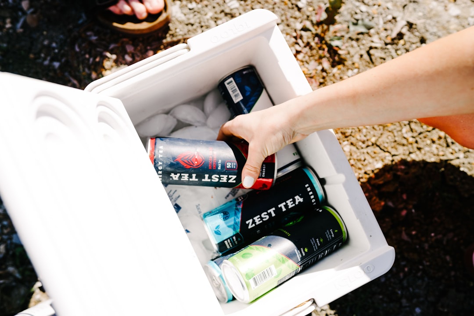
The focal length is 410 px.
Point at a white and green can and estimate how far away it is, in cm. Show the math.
Position in the image: (283, 254)
Edge pixels: (228, 286), (342, 219)
Size in pixels = √((342 - 228)² + (286 - 219)²) = 132 px
Physical size ≈ 15.0 cm
Distance = focal length × physical size / size in pixels = 410 × 15.0 / 132 = 46.6 cm
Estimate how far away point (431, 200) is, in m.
0.617
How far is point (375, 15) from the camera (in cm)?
65.9
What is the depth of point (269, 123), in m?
0.458
